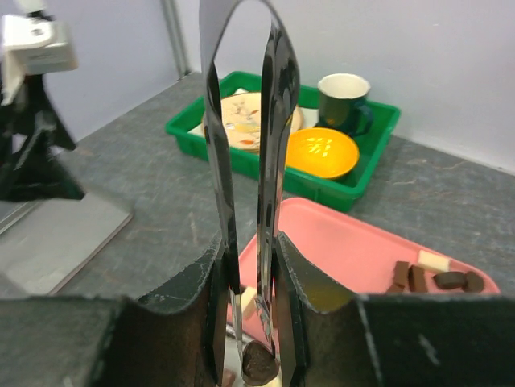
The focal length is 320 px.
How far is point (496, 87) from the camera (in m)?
0.49
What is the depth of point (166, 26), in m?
0.81
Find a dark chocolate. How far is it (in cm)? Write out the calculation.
Location: (449, 280)
Edges: (435, 282), (464, 278)
Apparent span = sqrt((464 - 435)**2 + (282 - 278)**2) = 29 px
True span ~ 3.5 cm
Distance from the camera = focal length * true span / apparent span = 320 * 3.5 / 29 = 38.6 cm
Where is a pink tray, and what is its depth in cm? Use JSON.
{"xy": [358, 253], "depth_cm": 43.7}
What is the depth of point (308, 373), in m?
0.07
